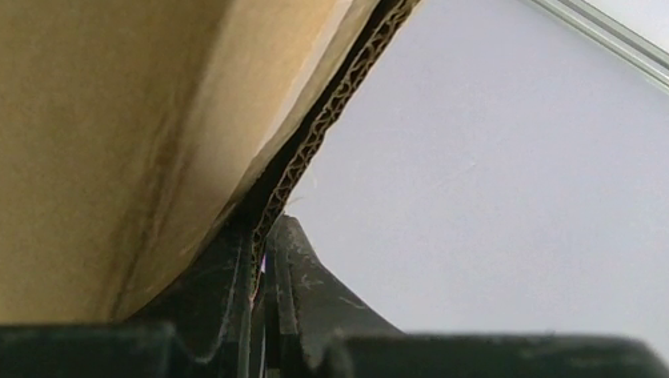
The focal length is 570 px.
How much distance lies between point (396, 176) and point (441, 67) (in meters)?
0.165

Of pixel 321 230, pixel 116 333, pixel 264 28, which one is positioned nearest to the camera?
pixel 116 333

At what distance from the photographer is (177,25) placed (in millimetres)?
62

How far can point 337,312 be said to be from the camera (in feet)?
0.271

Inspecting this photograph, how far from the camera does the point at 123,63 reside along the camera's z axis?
0.065 meters

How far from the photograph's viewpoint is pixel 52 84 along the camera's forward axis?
69 millimetres

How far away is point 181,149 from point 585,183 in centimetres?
83.1

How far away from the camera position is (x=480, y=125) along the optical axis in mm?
807

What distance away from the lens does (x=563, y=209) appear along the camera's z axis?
817 millimetres

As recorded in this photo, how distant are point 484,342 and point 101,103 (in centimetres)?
5.4

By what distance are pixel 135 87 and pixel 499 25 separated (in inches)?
32.13

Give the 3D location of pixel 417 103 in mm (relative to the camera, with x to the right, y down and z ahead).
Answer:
(112, -119, 798)

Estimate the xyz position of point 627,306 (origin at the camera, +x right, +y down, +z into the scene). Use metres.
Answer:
(0.389, 0.157, 0.822)

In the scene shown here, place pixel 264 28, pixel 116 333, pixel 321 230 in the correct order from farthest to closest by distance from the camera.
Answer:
pixel 321 230
pixel 264 28
pixel 116 333

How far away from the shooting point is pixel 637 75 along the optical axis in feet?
2.729

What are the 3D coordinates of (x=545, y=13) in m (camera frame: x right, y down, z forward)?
(0.294, -0.246, 0.820)

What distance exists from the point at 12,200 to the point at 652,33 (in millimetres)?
902

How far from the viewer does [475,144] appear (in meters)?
0.806

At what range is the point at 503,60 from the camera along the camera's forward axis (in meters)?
0.812

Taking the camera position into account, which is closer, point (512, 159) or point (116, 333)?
point (116, 333)

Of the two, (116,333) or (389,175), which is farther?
(389,175)

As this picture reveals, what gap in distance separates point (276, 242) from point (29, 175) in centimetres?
5.1

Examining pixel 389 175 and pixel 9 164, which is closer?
pixel 9 164
